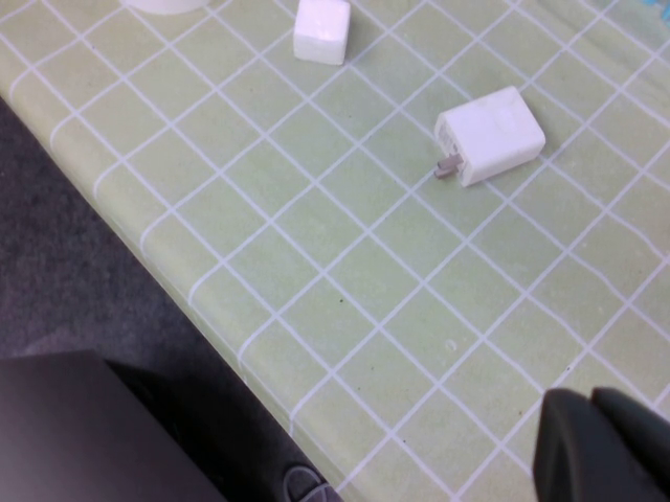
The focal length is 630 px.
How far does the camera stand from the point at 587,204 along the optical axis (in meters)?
0.407

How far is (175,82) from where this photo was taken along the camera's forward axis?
427mm

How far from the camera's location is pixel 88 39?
435 mm

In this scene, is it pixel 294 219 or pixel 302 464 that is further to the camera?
pixel 302 464

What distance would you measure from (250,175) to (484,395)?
0.197 m

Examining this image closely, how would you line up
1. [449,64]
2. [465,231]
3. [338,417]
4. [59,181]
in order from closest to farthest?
[338,417]
[465,231]
[449,64]
[59,181]

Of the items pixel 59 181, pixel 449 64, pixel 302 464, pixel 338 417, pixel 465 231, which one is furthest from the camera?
pixel 59 181

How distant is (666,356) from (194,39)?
1.193ft

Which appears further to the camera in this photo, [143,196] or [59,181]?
[59,181]

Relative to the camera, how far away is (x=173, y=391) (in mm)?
1020

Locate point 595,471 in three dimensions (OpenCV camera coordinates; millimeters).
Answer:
(35, 28, 84)

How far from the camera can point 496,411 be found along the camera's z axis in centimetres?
36.1

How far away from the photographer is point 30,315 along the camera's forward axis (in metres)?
1.056

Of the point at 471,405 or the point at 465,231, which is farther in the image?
the point at 465,231

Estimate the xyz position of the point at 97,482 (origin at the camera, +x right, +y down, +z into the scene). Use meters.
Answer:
(-0.221, 0.216, 0.616)

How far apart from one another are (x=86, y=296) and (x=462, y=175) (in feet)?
2.734

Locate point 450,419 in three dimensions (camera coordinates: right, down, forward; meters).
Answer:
(0.070, 0.091, 0.359)

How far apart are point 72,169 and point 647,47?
1.320ft

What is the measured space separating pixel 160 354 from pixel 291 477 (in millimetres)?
290

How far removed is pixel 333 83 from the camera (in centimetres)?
43.1

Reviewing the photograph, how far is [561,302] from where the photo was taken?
38.4 cm

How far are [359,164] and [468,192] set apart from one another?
0.237 ft

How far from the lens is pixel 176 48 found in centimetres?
43.5
